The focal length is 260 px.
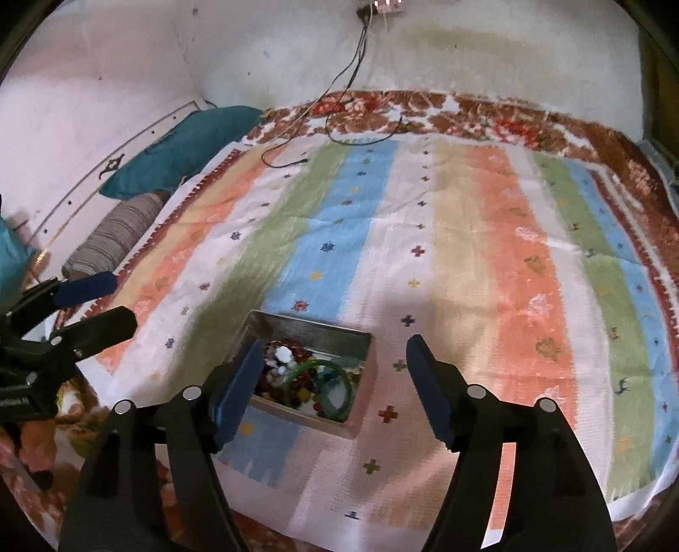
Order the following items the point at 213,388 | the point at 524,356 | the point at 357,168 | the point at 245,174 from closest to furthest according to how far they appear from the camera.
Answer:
the point at 213,388 → the point at 524,356 → the point at 357,168 → the point at 245,174

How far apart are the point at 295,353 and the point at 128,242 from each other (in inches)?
24.67

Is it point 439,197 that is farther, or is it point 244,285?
point 439,197

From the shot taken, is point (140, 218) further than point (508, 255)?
Yes

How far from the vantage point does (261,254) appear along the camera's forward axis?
0.43 m

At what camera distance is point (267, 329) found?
11.68 inches

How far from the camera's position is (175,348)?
0.32m

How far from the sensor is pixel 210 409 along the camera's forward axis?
6.7cm

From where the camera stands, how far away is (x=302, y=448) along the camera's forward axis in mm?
220

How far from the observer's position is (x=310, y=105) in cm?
89.2

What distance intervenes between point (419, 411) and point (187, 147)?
3.276 ft

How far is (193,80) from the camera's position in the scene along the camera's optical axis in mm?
894

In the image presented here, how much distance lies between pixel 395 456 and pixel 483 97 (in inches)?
41.25

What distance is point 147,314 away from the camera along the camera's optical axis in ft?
1.24

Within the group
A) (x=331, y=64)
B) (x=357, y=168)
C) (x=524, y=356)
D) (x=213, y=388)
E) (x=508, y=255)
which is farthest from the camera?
(x=331, y=64)

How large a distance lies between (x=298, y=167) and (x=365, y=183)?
20.9 cm

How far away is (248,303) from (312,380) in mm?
155

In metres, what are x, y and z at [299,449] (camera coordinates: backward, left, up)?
(-0.220, 0.039, -0.173)

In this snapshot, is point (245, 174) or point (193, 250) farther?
point (245, 174)

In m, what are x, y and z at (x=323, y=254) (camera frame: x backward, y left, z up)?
(-0.407, 0.024, 0.036)

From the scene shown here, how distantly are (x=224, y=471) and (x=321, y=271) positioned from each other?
29.8 cm

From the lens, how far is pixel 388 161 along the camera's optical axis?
22.29 inches

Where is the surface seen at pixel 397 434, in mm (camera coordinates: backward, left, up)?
(-218, -57, -153)
